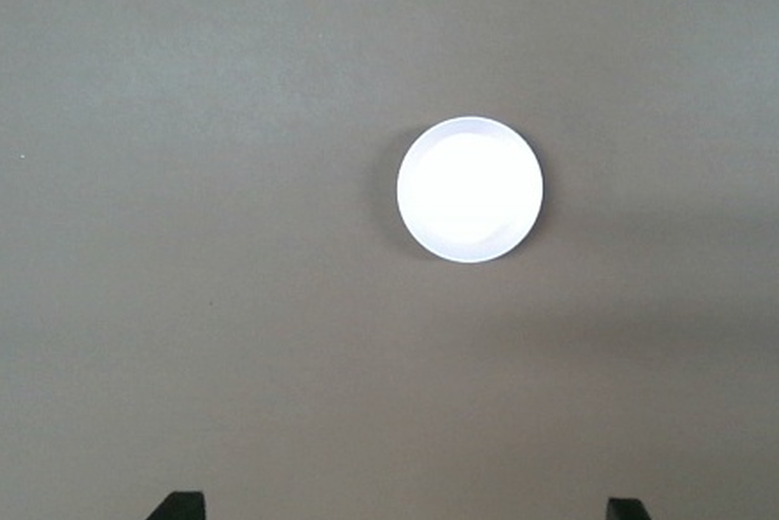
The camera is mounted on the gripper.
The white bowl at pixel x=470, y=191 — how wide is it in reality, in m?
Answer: 0.125 m
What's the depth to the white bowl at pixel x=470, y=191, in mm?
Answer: 600 mm
